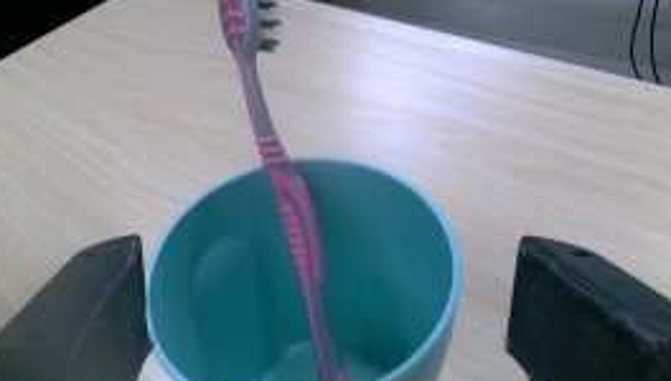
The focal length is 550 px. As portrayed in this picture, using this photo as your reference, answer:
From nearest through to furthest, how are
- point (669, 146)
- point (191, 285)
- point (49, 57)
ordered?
point (191, 285) < point (669, 146) < point (49, 57)

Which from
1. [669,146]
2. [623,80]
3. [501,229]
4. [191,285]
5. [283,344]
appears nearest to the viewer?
[191,285]

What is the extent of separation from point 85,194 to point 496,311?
0.250m

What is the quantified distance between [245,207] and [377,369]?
0.091 m

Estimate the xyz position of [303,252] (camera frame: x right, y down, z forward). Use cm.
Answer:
(-1.1, 2.0, 17.7)

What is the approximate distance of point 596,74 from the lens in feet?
1.217

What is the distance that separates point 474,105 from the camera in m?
0.361

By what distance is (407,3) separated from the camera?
6.302ft

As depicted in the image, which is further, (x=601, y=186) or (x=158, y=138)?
(x=158, y=138)

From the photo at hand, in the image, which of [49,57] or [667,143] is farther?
[49,57]

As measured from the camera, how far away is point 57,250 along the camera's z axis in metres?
0.302

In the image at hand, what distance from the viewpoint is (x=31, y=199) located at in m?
0.337

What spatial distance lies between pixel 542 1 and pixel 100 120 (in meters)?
1.723

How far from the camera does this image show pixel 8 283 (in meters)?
0.287

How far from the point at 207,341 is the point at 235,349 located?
0.020 meters

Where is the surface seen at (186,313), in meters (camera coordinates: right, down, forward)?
(-0.048, 0.039, 0.171)

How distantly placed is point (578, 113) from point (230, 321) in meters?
0.251

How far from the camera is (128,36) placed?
48.6 cm

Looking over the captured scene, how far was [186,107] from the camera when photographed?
0.392m

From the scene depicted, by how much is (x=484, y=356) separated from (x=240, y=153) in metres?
0.192

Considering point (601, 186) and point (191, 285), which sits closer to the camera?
point (191, 285)

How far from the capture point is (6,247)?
0.308 m

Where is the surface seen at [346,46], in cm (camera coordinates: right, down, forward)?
(0.7, -10.7, 42.9)
